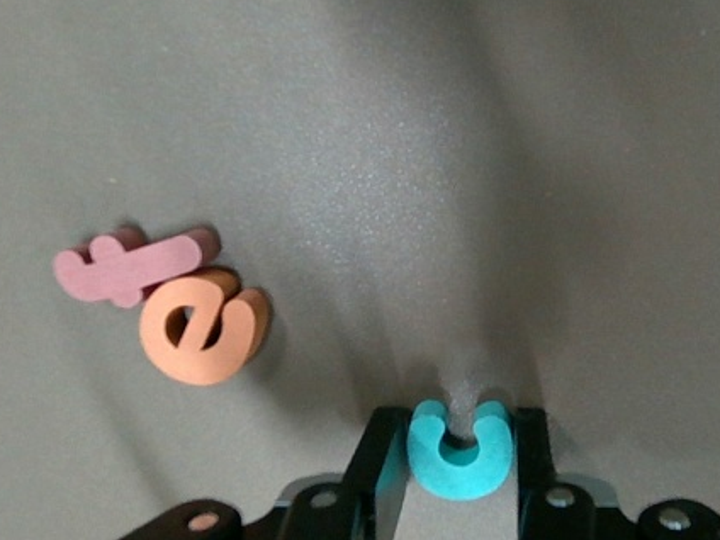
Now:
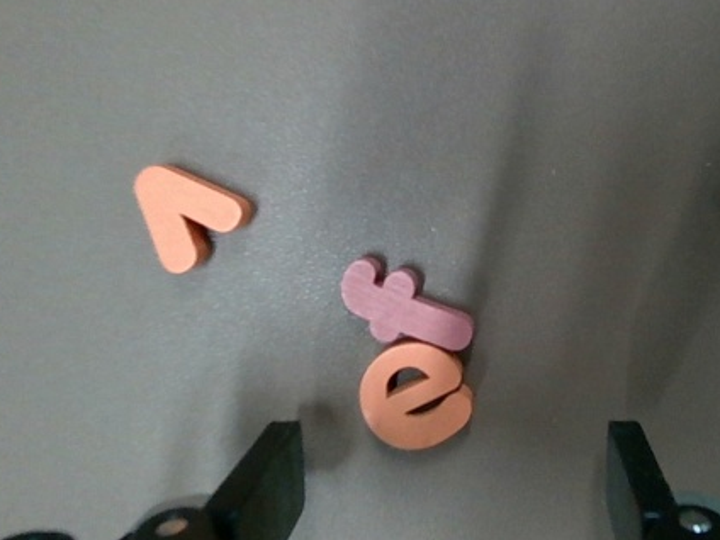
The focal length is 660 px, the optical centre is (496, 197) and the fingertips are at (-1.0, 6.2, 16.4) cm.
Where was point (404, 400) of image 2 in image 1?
[191, 341]
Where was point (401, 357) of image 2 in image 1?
[158, 306]
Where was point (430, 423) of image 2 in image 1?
[228, 343]
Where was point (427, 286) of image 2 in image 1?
[145, 231]
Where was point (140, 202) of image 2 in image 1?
out of view
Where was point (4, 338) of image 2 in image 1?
out of view
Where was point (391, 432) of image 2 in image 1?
[203, 374]
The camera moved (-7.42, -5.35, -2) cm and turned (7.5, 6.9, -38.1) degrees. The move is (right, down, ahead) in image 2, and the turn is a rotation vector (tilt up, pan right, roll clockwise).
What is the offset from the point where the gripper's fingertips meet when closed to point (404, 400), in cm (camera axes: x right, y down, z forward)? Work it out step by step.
Same point in image 1: (191, 341)
Lens distortion: small
Corrected for the turn = (191, 341) rotated by (-7.5, -6.9, 38.1) degrees = (32, 172)
Parallax in x = 32 - 404 = -372 px
Pixels from centre = 32 - 496 = -464 px
Depth = (focal length · move right - pixels from centre · move ahead) / parallax = (660 · (-7.42) - (-464) · (-2)) / (-372) = (-4897.2 - 928) / (-372) = -5825.2 / (-372) = 15.7 cm
Right of the camera = (x - centre x) · depth / focal length = (404 - 496) · 15.7 / 660 = -2.2 cm
Down from the camera = (y - centre y) · depth / focal length = (400 - 197) · 15.7 / 660 = 4.8 cm
From the fingertips = (right, down, depth) - fingertips = (-2.2, 4.8, 15.7) - (-1.0, 6.2, 16.4) = (-1.2, -1.4, -0.7) cm
If I closed now, would that point be between the fingertips? maybe
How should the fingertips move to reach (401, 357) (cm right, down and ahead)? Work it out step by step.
Same point in image 1: (158, 306)
Lens distortion: small
Corrected for the turn = (158, 306) rotated by (-7.5, -6.9, 38.1) degrees = (29, 120)
Parallax in x = 29 - 401 = -372 px
Pixels from centre = 29 - 496 = -467 px
Depth = (focal length · move right - pixels from centre · move ahead) / parallax = (660 · (-7.42) - (-467) · (-2)) / (-372) = (-4897.2 - 934) / (-372) = -5831.2 / (-372) = 15.7 cm
Right of the camera = (x - centre x) · depth / focal length = (401 - 496) · 15.7 / 660 = -2.3 cm
Down from the camera = (y - centre y) · depth / focal length = (357 - 197) · 15.7 / 660 = 3.8 cm
From the fingertips = (right, down, depth) - fingertips = (-2.3, 3.8, 15.7) - (-1.0, 6.2, 16.4) = (-1.3, -2.4, -0.7) cm
If I closed now, would that point be between the fingertips? no
